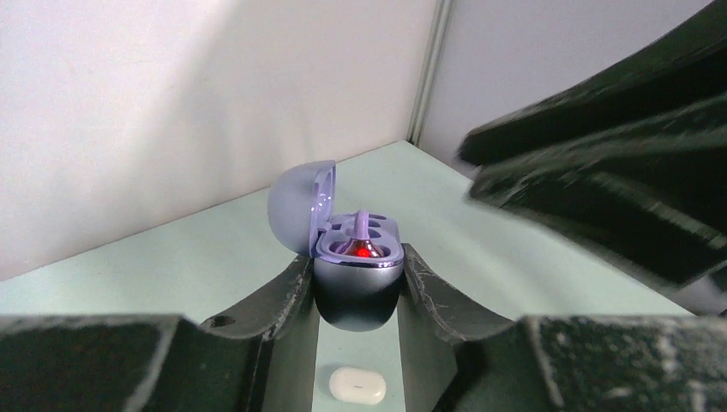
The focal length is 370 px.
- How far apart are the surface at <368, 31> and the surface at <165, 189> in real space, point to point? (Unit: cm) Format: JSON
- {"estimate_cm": 47.3}
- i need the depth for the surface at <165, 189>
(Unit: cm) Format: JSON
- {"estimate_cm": 59.9}
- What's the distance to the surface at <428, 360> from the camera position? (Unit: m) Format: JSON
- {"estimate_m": 0.080}
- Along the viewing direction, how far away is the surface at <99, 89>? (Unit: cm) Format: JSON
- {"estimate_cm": 46.9}
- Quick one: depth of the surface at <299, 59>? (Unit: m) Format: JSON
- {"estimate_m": 0.650}
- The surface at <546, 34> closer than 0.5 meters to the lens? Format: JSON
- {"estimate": false}
